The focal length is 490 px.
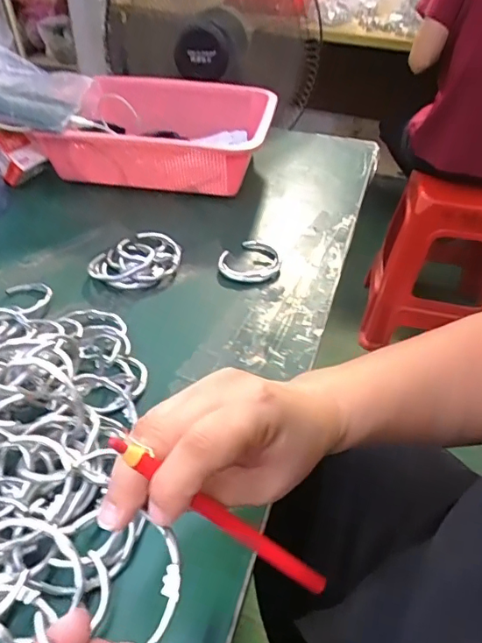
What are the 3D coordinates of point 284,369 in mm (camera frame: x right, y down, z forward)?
(37, 40, 410)

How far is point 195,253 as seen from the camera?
1.751ft

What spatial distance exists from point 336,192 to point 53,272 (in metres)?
0.37

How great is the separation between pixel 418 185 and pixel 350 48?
1.488 feet

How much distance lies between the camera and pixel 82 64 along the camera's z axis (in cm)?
70.3

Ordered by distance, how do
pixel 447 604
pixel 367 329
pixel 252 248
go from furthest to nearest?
pixel 367 329, pixel 252 248, pixel 447 604

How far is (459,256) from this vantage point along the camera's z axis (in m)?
1.41

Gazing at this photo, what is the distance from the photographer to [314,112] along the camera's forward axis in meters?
2.10

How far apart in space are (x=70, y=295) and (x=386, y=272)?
3.489 feet

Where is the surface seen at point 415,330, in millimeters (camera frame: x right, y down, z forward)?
(500, 26, 1391)

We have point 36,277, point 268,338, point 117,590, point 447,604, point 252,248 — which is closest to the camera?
point 447,604

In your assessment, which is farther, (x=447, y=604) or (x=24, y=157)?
(x=24, y=157)

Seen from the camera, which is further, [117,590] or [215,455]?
[117,590]

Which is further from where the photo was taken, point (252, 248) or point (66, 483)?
point (252, 248)

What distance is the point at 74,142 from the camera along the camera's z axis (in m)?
0.57

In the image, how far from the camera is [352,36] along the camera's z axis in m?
1.30

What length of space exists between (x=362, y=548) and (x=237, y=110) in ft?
1.93

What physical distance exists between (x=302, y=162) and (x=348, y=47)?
2.807 feet

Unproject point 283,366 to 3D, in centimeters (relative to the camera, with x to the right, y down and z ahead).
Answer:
(3.6, 3.8, 41.4)

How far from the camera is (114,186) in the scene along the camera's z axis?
0.62 m

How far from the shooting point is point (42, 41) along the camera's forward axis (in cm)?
167.6

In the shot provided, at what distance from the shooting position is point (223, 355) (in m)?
0.42

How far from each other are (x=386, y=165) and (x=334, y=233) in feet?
6.17
